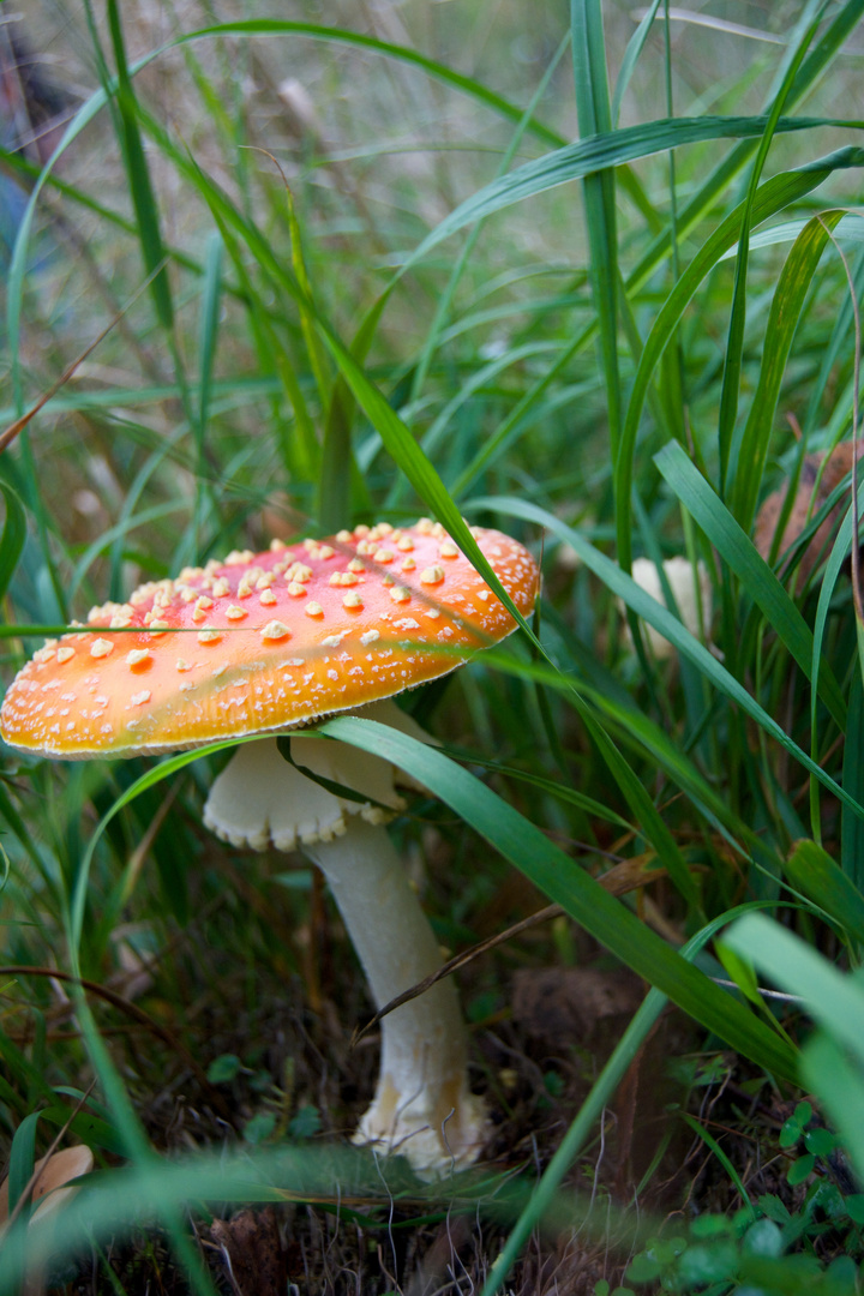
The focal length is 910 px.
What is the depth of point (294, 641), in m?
0.215
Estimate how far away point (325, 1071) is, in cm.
29.1
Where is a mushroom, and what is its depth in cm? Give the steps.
Position in the image: (681, 594)
Opposite edges: (667, 660), (677, 557)
Size in the image = sqrt((677 - 667)**2 + (660 - 557)**2) = 103 px
True size ~ 3.9 cm
Distance from the camera = focal length * true size / size in the image = 910 * 3.9 / 103 = 34.5 cm
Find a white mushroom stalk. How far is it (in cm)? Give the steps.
Position in the image: (372, 924)
Opposite edges: (294, 738), (461, 1165)
Size in the image = sqrt((461 - 294)**2 + (1165 - 738)**2) = 458 px
True size ~ 13.8 cm
Distance from the camera = focal length * true size / size in the image = 910 * 13.8 / 458 = 27.4 cm
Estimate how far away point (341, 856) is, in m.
0.271
